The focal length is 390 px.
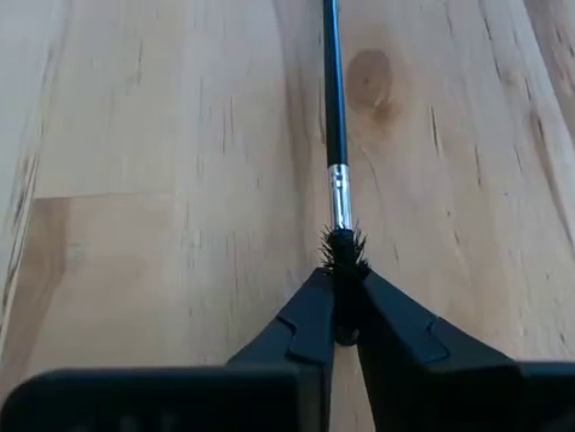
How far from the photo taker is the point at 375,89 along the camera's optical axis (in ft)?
0.408

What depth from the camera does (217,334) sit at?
0.102 meters

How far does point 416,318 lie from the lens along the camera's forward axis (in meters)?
0.073

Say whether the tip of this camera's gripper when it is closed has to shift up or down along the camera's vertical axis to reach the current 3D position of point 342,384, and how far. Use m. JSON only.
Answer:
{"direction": "down", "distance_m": 0.024}

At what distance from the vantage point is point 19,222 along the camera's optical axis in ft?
0.365

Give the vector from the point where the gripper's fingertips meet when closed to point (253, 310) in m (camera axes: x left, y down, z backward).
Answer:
(0.027, 0.006, 0.005)

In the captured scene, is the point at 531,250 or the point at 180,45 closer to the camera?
the point at 531,250

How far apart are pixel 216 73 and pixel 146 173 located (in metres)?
0.039

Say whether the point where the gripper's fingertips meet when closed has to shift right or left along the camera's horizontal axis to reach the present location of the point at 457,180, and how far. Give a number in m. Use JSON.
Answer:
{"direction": "right", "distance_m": 0.034}

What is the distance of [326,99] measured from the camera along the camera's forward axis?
0.118 m

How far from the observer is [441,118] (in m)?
0.121

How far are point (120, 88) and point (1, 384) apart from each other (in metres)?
0.087

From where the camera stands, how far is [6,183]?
0.378ft

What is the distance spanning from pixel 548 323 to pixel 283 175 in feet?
0.277

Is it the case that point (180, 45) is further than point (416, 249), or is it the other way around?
point (180, 45)

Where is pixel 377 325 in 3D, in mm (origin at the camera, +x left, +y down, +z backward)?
(-19, 22, -78)

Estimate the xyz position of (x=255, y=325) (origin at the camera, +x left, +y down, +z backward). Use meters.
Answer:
(0.008, 0.029, -0.102)

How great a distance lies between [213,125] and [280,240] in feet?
0.138

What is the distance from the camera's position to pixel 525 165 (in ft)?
0.380

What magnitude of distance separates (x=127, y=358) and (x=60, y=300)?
0.024 meters

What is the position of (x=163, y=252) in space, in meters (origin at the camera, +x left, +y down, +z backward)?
(0.034, 0.010, -0.108)

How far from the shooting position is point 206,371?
1.41 inches

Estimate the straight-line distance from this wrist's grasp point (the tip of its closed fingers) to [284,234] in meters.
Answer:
0.023

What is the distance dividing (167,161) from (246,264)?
1.55 inches
